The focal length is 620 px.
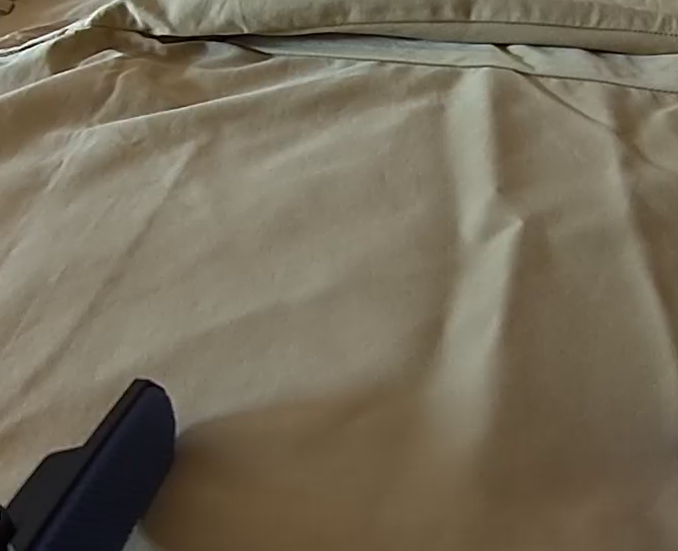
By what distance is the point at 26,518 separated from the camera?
0.074m

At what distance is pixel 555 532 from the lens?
3.66 inches

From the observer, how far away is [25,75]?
244mm

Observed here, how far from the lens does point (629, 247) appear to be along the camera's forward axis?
0.144 m

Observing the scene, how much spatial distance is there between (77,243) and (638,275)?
0.495 ft

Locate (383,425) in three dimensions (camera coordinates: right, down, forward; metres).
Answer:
(0.008, 0.029, 0.116)

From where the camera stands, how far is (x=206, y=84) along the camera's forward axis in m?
0.240

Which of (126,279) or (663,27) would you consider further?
(663,27)

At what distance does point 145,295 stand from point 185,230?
0.085ft

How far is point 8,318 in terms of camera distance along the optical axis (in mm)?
145

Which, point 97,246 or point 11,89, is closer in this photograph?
point 97,246

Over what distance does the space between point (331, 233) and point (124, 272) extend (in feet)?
0.185

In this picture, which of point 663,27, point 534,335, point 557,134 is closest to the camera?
point 534,335

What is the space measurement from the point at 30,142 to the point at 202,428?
0.490ft

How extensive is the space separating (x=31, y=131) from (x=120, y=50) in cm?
6.7

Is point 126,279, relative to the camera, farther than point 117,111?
No

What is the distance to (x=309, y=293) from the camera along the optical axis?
14.6cm

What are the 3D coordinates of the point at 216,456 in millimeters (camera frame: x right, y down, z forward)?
(-24, 35, 114)

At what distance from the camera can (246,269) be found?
154mm

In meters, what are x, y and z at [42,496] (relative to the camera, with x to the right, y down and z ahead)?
(-0.044, 0.032, 0.079)

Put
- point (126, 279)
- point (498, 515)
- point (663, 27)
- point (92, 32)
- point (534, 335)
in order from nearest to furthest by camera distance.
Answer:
point (498, 515) < point (534, 335) < point (126, 279) < point (663, 27) < point (92, 32)

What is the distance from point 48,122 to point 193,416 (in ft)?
0.502

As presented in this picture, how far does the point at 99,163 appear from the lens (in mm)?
196
